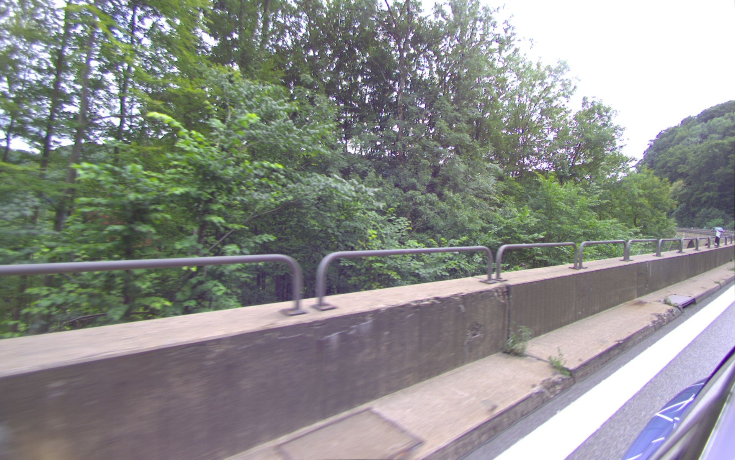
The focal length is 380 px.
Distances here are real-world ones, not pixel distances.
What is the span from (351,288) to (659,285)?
9392 millimetres

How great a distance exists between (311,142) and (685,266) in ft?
35.1

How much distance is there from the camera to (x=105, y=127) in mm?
13236

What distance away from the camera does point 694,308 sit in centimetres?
719

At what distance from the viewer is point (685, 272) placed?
397 inches

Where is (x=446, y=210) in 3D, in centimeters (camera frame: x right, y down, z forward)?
(308, -53, 1385)

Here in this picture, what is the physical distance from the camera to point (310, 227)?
11.3m

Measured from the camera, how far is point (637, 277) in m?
7.25

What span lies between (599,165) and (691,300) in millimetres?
34292

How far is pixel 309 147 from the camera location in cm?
1189

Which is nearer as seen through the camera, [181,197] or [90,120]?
[181,197]

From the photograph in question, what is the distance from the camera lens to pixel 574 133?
30272mm

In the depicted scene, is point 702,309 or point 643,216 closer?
point 702,309

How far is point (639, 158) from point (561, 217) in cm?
1536

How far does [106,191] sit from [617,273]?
852cm

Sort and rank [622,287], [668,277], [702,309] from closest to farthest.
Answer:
[622,287] < [702,309] < [668,277]

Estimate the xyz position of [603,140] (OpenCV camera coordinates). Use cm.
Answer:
(1715, -586, 2710)

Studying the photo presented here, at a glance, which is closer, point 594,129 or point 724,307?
point 724,307

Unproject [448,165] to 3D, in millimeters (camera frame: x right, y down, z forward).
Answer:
(4315, -2931, 19108)

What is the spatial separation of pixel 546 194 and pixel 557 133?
12.1m

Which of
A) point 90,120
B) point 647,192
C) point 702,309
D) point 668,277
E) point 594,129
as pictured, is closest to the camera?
point 702,309

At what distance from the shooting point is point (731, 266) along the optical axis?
46.1 feet

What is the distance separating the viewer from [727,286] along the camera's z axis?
32.3 feet
